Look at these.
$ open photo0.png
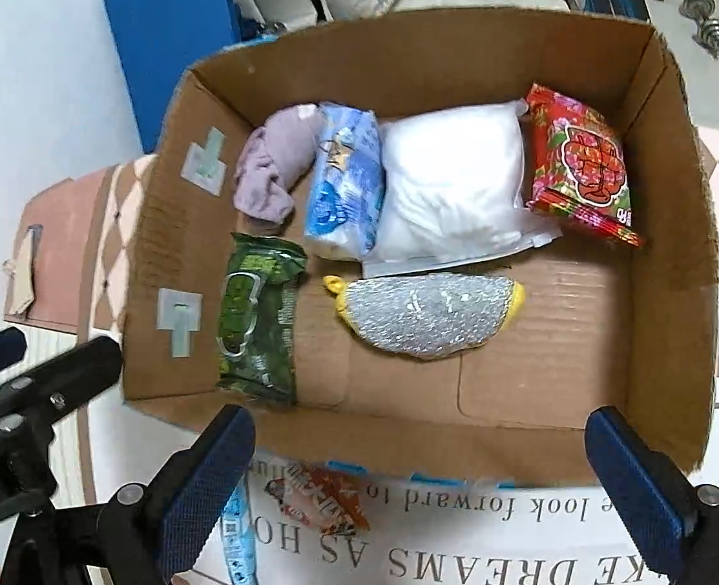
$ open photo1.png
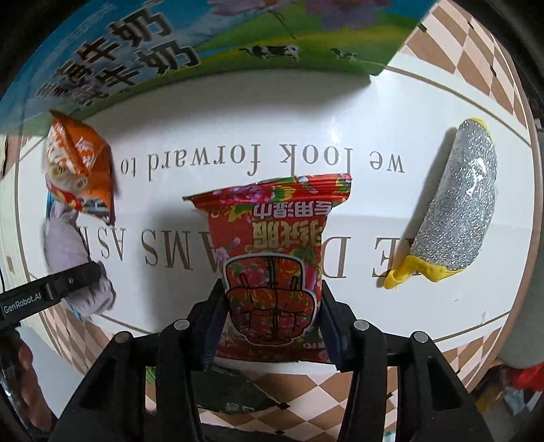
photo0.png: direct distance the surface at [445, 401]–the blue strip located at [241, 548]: 224mm
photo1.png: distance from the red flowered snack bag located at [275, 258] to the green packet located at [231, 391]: 162mm
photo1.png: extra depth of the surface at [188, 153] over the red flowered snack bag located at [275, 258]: 35mm
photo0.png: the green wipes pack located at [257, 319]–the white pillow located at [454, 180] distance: 151mm
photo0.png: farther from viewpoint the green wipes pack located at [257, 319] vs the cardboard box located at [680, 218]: the green wipes pack
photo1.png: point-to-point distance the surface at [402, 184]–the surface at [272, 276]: 98mm
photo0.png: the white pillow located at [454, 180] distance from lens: 220mm
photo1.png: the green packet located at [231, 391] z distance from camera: 154mm
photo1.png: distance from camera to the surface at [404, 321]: 128mm
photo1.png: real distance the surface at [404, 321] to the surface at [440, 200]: 94mm
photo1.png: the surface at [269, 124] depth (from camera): 112mm
